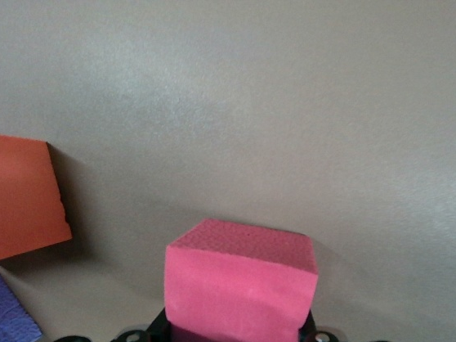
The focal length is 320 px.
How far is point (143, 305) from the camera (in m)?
0.19
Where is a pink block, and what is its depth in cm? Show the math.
Location: (241, 281)
Edges: (165, 306), (310, 306)
Apparent span = 310 - 165 = 145 px
True span ~ 5.6 cm
Depth = focal length * true span / apparent span = 320 * 5.6 / 145 = 12.4 cm
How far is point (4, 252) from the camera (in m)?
0.15
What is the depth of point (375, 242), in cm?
17.5
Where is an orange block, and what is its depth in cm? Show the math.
Location: (30, 217)
Edges: (33, 140), (33, 249)
Apparent span = 249 - 140 = 109 px
True span ~ 6.2 cm
Depth = focal length * true span / apparent span = 320 * 6.2 / 109 = 18.2 cm
